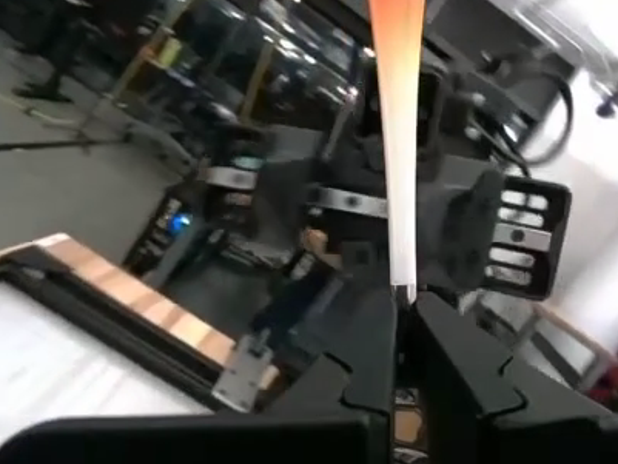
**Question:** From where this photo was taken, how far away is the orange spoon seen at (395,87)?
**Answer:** 9.5 cm

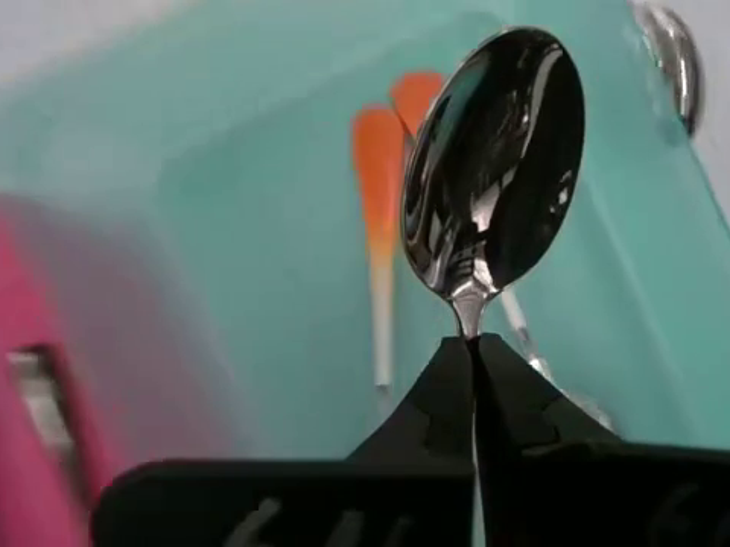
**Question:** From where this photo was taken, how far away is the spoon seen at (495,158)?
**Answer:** 10.2 cm

